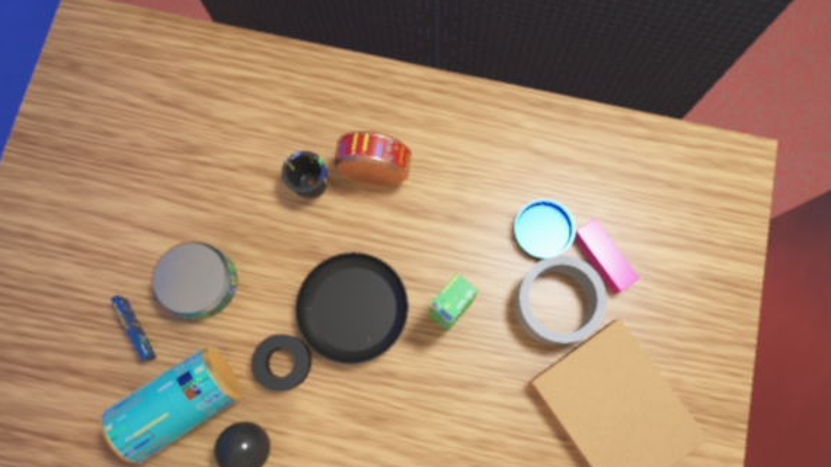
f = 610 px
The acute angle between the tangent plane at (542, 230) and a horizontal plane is 0 deg.
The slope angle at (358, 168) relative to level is 89 deg.
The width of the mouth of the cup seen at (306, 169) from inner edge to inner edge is 1.6 inches.
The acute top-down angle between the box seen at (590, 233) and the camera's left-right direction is 57 deg.
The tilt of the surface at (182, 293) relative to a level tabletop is 0 deg.
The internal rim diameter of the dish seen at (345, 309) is 4.8 inches.
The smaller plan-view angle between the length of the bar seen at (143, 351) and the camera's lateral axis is 60 deg.
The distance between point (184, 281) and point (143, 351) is 3.4 inches.
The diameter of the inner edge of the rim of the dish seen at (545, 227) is 2.6 inches.
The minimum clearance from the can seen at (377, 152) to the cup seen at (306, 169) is 0.4 inches.
